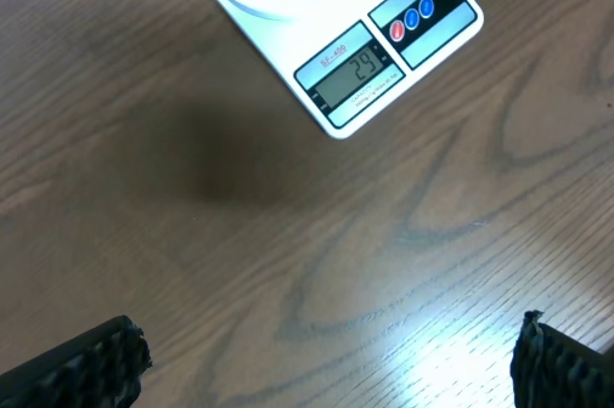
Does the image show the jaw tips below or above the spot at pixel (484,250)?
Below
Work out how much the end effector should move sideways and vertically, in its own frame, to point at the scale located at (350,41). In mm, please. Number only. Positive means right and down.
(15, -52)
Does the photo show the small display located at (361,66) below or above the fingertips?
Above
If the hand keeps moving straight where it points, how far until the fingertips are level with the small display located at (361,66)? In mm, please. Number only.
244
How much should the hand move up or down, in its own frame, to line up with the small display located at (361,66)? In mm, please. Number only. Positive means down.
-36
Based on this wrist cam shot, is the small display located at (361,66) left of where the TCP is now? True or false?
False
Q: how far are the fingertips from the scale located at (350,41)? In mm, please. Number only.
257
